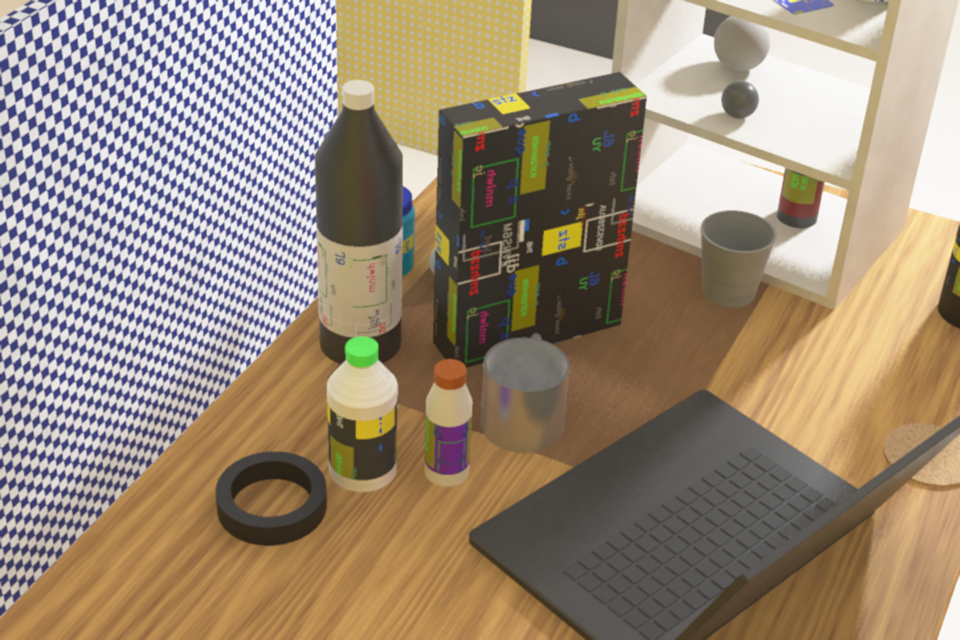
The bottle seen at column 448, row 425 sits 150 centimeters from the camera.
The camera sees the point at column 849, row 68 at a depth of 373 centimeters.
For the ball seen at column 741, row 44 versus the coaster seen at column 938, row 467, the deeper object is the ball.
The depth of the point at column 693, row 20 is 193 centimeters.
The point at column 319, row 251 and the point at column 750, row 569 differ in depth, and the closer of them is the point at column 750, row 569.
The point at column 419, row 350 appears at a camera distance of 172 centimeters.
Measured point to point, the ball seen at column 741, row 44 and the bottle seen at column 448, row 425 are 64 centimeters apart.
